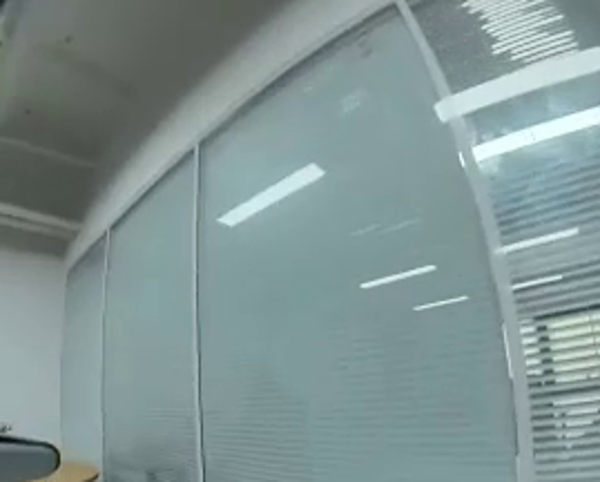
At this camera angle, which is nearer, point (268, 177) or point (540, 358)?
point (540, 358)

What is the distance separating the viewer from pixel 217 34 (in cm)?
202.5

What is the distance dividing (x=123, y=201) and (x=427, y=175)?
2.053 meters

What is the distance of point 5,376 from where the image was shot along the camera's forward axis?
7.116 ft

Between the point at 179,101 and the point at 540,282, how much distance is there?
6.947 feet

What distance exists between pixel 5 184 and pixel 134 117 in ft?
5.844

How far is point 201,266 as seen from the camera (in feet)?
4.593

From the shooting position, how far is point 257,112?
1481mm

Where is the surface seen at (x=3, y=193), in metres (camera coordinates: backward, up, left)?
(-2.863, 0.688, 3.026)

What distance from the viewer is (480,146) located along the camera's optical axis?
0.817 m

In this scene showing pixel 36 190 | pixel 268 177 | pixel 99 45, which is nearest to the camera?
pixel 268 177

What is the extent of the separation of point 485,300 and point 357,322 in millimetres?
326

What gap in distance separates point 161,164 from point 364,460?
74.20 inches

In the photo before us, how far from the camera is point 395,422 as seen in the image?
71.5cm

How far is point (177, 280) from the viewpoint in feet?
4.929

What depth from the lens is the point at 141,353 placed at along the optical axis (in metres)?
1.554

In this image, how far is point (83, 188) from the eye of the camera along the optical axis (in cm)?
321.4

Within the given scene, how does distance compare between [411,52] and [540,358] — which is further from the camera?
[411,52]

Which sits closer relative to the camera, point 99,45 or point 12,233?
point 99,45

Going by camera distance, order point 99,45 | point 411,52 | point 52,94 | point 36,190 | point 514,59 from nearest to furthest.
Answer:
point 514,59, point 411,52, point 99,45, point 52,94, point 36,190

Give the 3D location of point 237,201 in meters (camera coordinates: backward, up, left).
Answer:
(-1.369, 0.161, 0.248)

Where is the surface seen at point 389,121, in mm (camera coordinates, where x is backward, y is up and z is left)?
(-1021, 362, -264)

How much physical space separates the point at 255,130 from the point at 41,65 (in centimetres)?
232.5
